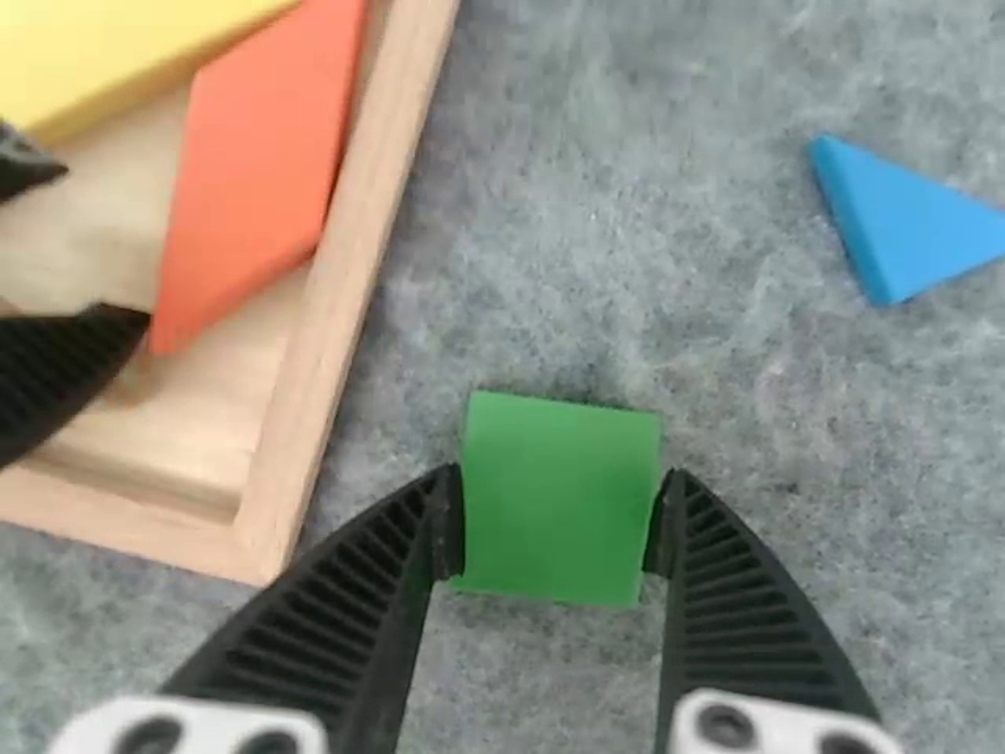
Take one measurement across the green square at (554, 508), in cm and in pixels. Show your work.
True size ≈ 3.6 cm
Edges: (543, 598), (567, 403)
Size in the image = √((567 - 543)² + (598 - 403)²) = 196 px
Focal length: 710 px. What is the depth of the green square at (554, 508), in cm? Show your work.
Distance = focal length · true size / size in the image = 710 · 3.6 / 196 = 13.0 cm
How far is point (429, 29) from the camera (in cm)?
12.9
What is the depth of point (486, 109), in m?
0.139
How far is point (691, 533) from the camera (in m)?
0.110
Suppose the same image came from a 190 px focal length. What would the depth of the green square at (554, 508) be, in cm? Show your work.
Distance = focal length · true size / size in the image = 190 · 3.6 / 196 = 3.5 cm
